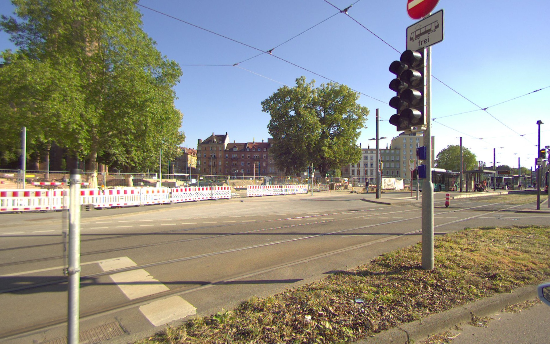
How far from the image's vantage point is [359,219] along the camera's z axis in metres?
10.7

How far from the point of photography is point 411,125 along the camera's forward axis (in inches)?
170

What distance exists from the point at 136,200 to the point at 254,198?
32.0ft

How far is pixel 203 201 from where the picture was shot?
19.1 metres

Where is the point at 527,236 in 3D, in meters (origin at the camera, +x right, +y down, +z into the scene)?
(5.74, 1.38, 6.46)

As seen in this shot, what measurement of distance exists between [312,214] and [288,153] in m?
41.8

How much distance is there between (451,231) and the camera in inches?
286

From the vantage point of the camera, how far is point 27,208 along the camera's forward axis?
14035 millimetres

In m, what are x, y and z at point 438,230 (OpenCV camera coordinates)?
(4.82, 1.60, 8.43)

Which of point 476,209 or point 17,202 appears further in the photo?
point 17,202

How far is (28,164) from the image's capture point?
7003 centimetres

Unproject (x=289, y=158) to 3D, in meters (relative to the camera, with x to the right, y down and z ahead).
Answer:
(2.32, -2.70, 52.67)

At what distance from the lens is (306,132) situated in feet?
179

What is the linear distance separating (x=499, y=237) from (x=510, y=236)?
16.0 inches

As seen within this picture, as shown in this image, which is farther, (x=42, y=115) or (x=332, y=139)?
(x=332, y=139)

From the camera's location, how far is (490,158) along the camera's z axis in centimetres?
4933

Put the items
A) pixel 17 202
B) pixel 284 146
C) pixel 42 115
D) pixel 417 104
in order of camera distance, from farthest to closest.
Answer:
pixel 284 146 > pixel 42 115 > pixel 17 202 > pixel 417 104

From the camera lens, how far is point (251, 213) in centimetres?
1194

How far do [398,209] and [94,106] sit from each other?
26.3m

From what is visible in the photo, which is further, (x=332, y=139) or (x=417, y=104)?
(x=332, y=139)

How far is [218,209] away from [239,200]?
736 centimetres

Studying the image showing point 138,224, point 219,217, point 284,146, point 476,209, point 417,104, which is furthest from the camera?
point 284,146

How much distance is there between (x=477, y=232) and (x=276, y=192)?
2554 centimetres
